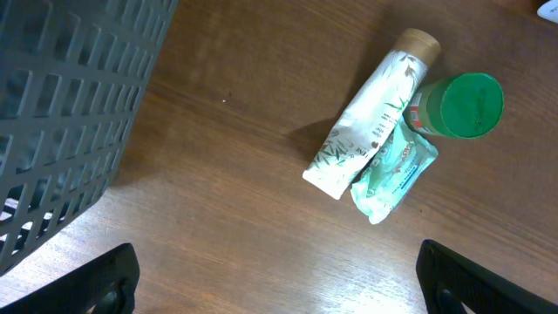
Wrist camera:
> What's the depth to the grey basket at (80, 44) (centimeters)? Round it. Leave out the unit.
18
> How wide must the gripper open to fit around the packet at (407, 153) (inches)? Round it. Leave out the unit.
2
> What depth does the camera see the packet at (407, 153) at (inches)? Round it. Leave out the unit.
13
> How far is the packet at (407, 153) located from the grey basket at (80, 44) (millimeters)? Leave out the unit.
317
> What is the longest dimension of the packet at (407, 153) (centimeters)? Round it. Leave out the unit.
12
